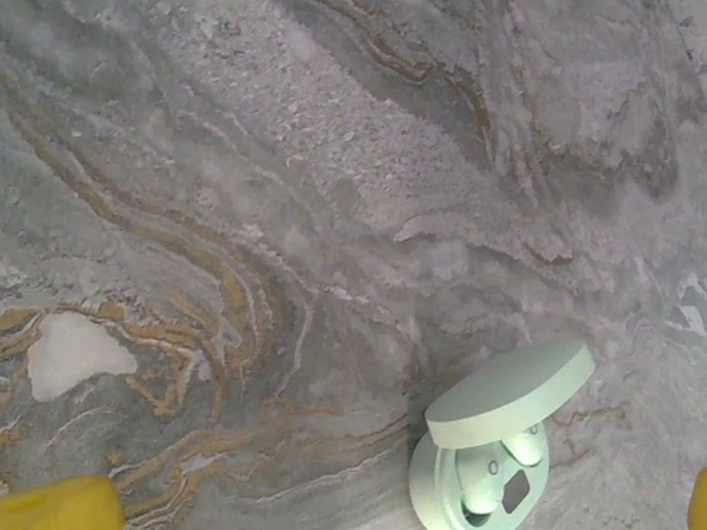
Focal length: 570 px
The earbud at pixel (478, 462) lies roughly 7.8 cm from the fingertips.
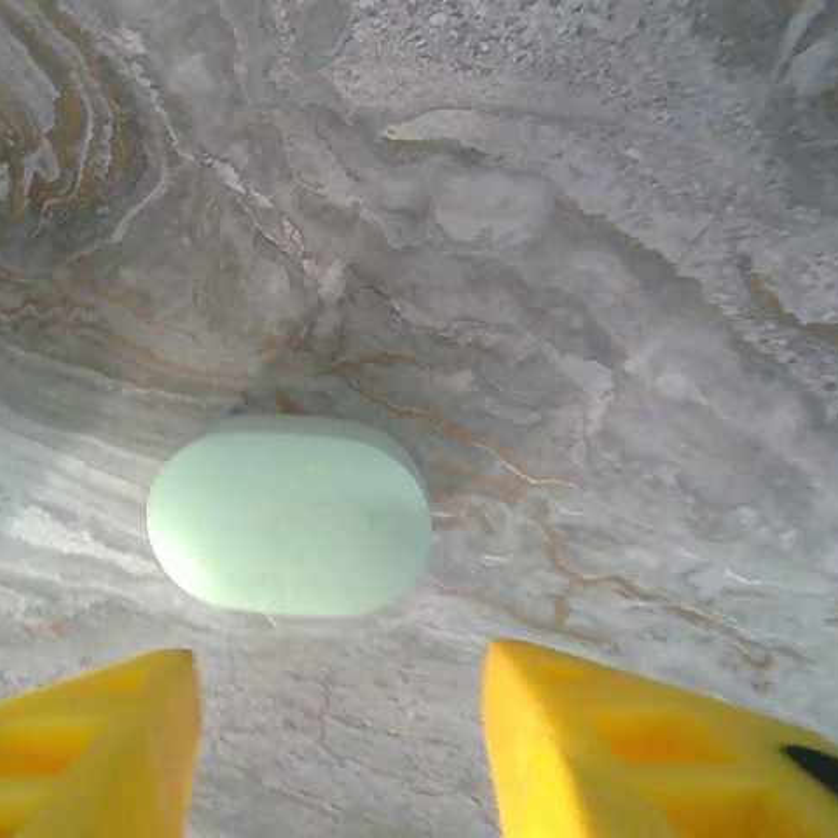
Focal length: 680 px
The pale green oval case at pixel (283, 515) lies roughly 5.4 cm from the fingertips.
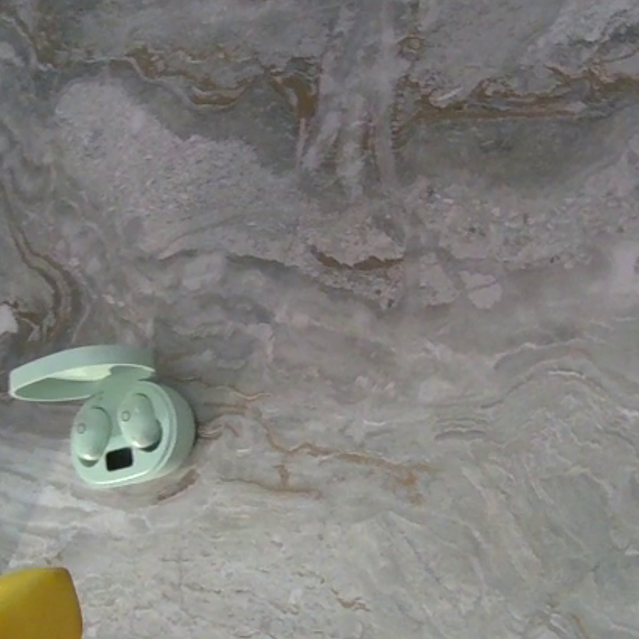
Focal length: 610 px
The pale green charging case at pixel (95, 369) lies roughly 17.4 cm from the fingertips.
